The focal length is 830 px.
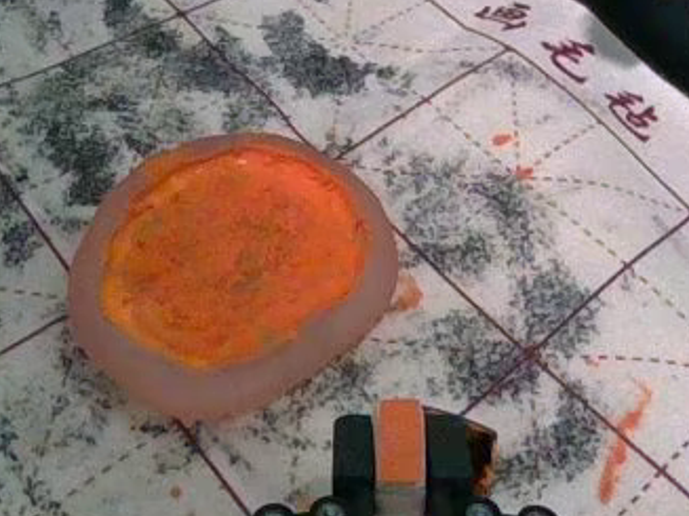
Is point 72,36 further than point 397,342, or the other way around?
point 72,36

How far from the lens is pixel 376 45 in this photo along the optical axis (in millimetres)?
350

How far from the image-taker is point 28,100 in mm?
310

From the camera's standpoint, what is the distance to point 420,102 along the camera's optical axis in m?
0.33

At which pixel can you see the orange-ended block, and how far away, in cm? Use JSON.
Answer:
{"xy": [401, 445], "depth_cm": 15.3}

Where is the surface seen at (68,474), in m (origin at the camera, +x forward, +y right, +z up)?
(0.238, -0.077, -0.060)

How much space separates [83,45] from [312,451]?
19.1 centimetres

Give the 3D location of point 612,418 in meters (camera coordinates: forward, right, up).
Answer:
(0.257, 0.082, -0.048)

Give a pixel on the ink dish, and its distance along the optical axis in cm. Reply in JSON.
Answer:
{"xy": [138, 365], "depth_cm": 23.8}

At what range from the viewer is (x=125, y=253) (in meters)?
0.26

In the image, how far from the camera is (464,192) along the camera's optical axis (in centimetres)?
30.5

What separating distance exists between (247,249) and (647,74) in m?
0.20

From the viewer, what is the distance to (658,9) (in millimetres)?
379

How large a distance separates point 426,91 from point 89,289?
0.15m

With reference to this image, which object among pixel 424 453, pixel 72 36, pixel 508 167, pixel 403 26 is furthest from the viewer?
pixel 403 26

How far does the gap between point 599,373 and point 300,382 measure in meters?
0.10

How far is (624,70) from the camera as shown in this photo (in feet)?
1.15

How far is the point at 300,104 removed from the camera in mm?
325

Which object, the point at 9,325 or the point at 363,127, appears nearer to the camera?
the point at 9,325
